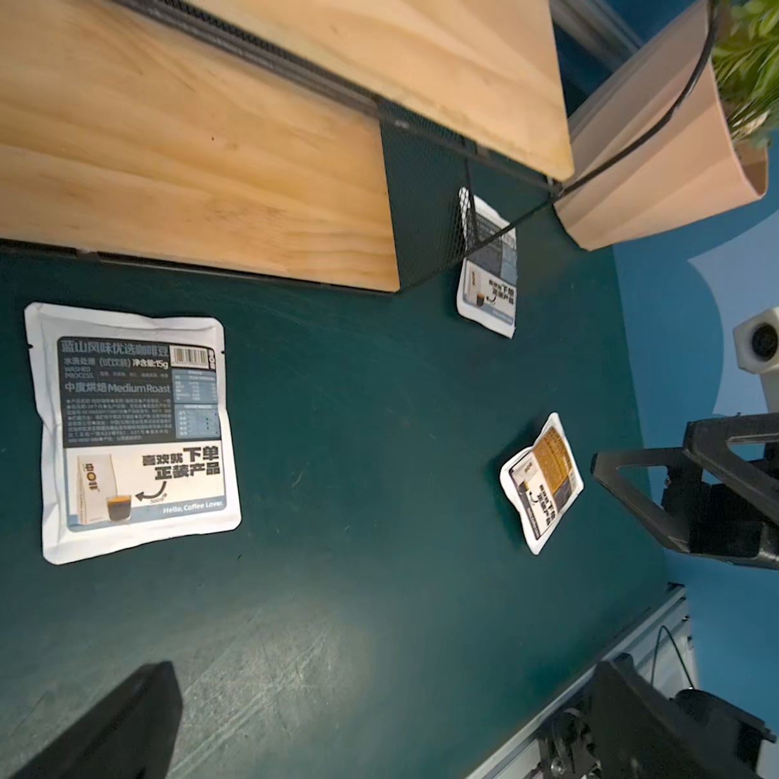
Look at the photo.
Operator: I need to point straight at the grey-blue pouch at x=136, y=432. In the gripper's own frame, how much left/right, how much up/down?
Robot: 0.139 metres left, 0.030 metres down
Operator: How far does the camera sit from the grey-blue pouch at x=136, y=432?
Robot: 0.244 metres
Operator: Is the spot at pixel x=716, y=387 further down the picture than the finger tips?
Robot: no
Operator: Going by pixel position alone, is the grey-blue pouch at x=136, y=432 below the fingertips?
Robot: no
